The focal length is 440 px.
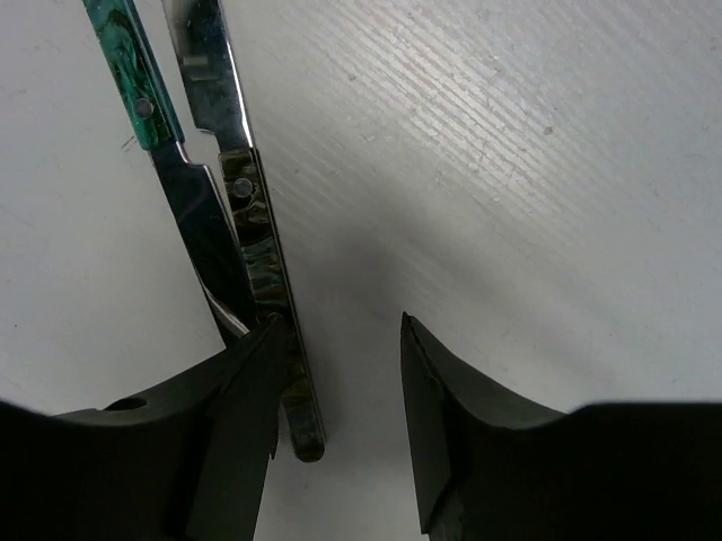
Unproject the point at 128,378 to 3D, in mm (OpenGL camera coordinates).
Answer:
(-91, -39, -170)

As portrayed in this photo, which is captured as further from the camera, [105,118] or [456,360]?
[105,118]

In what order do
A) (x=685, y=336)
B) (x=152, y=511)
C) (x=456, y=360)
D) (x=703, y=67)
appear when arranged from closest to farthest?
(x=152, y=511)
(x=456, y=360)
(x=703, y=67)
(x=685, y=336)

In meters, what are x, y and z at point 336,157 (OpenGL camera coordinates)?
(-0.008, 0.040, -0.146)

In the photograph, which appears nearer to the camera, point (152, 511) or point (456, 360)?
point (152, 511)

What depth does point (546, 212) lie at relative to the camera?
5.78 inches

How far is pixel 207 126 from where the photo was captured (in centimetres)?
14.5

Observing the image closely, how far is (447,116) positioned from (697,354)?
0.123 m

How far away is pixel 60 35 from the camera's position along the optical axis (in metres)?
0.141

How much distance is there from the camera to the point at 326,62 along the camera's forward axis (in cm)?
13.9

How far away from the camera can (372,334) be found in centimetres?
16.1

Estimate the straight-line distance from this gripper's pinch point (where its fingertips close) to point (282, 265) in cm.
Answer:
3.0

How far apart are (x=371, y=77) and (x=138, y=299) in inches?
4.48

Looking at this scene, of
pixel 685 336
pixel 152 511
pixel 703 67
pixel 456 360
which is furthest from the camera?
pixel 685 336

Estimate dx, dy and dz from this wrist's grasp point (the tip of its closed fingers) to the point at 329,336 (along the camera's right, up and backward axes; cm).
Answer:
(-0.5, -0.5, -1.2)

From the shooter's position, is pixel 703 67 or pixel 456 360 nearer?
pixel 456 360

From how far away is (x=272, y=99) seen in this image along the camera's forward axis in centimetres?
14.3

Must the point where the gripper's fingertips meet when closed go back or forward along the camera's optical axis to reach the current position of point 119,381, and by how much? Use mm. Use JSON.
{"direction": "forward", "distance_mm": 21}

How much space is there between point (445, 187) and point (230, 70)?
0.079 m

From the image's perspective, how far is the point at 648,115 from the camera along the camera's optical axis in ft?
0.453

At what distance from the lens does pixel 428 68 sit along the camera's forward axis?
5.43 inches

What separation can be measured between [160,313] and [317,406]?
0.223 ft

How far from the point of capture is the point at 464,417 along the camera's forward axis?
2.64 inches

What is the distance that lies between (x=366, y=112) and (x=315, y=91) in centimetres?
1.8

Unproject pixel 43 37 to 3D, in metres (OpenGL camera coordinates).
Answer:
(-0.103, 0.078, -0.141)

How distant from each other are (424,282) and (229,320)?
0.072 m

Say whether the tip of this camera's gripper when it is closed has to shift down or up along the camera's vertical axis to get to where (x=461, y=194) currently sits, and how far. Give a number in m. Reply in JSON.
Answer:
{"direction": "up", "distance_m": 0.044}
